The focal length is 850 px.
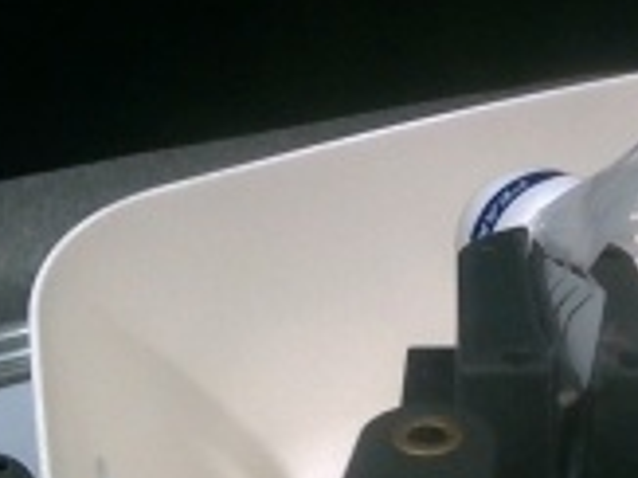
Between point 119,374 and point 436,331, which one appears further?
point 436,331

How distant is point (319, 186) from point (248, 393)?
0.291ft

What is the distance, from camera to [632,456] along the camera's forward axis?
7.4 cm

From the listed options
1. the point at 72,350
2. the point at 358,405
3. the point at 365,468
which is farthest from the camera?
the point at 358,405

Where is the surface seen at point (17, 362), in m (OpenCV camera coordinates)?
(-0.401, 0.168, 1.227)

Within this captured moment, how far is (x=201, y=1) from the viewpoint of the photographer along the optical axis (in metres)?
1.221

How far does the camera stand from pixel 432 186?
0.269m

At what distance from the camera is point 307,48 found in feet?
4.284

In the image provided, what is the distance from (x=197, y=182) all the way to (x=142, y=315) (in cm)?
4.7

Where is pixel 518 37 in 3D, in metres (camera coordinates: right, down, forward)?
(0.326, -0.328, 1.359)

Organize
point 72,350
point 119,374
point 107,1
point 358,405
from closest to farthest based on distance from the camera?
1. point 72,350
2. point 119,374
3. point 358,405
4. point 107,1

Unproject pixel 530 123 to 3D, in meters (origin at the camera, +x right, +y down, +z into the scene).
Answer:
(0.067, -0.036, 0.262)

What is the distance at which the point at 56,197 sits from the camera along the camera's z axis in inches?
57.03

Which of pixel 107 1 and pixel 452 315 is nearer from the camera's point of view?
pixel 452 315

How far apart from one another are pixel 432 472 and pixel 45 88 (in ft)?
4.212

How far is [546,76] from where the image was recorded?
1.423 metres

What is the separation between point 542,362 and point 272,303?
0.206 m

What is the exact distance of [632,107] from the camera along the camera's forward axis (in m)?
0.268

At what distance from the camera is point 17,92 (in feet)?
4.151

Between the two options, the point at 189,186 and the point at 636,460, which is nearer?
the point at 636,460

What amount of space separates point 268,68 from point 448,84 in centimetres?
29.8

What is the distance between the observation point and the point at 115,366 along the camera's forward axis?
0.254 metres

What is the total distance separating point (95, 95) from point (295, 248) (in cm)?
108.8
